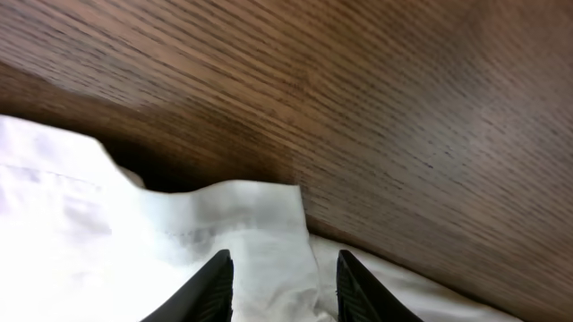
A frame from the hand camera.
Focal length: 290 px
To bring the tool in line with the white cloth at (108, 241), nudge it left.
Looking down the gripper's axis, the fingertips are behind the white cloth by 3 cm.
